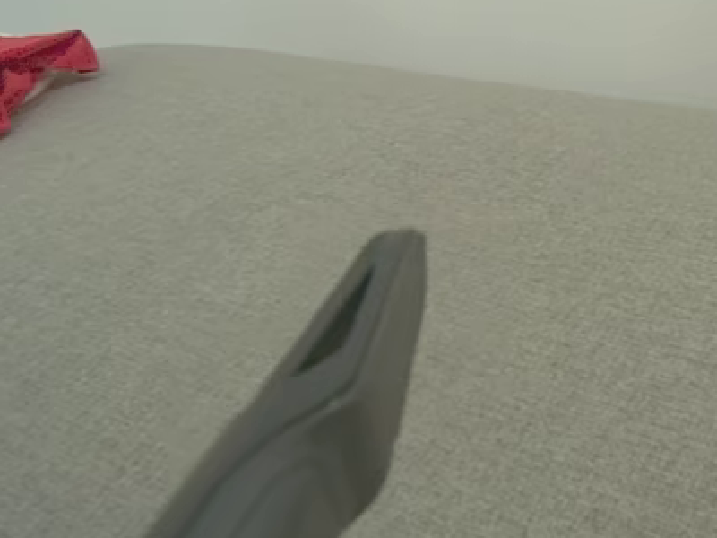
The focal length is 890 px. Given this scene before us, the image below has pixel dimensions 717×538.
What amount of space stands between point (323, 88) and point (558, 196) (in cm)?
19.2

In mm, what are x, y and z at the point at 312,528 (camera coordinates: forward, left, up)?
(80, 4, -22)

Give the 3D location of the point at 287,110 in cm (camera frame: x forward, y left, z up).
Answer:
(45.5, 3.3, 7.8)

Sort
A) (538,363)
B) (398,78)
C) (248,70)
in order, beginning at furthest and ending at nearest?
1. (248,70)
2. (398,78)
3. (538,363)

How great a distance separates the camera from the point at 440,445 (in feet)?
0.759

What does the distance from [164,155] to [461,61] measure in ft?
0.923

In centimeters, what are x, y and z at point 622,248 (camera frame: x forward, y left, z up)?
(27.9, -8.4, 0.7)

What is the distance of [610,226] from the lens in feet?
0.959

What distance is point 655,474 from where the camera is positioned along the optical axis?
0.664 ft

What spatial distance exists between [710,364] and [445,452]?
0.074m

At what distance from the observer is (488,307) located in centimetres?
27.1

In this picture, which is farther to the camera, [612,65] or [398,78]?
[612,65]

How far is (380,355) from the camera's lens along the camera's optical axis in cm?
9.3

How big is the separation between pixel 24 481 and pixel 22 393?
3.9 cm

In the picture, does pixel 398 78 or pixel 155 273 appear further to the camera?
pixel 398 78

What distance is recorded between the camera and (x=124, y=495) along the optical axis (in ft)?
0.835

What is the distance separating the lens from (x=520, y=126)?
0.382 meters

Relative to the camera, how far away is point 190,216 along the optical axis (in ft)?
1.211

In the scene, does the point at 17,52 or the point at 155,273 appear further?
the point at 17,52

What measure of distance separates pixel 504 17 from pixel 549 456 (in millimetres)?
444

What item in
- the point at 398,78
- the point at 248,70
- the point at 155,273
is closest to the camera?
the point at 155,273

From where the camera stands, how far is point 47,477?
269 millimetres
